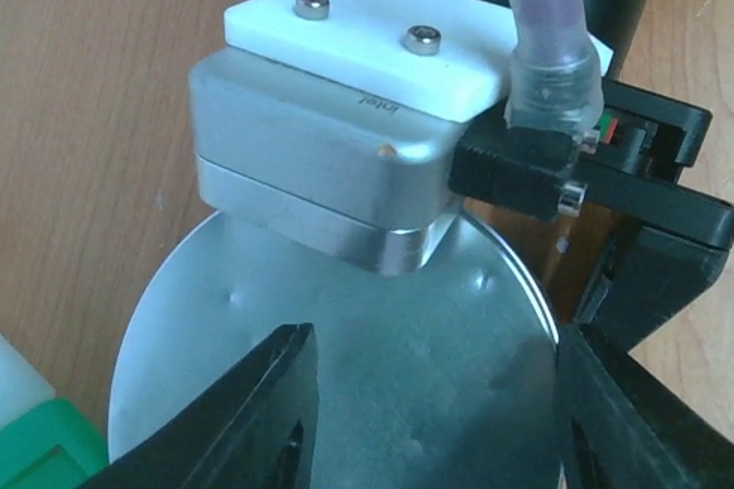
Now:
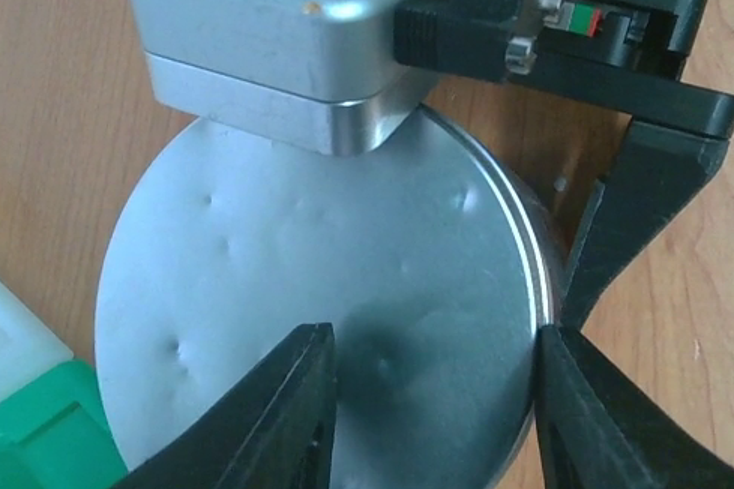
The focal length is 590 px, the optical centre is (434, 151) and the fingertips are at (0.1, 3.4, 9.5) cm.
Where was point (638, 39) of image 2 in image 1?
[648, 146]
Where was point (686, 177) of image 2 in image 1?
[689, 282]
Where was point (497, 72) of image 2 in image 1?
[549, 213]
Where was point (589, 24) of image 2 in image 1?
[607, 132]
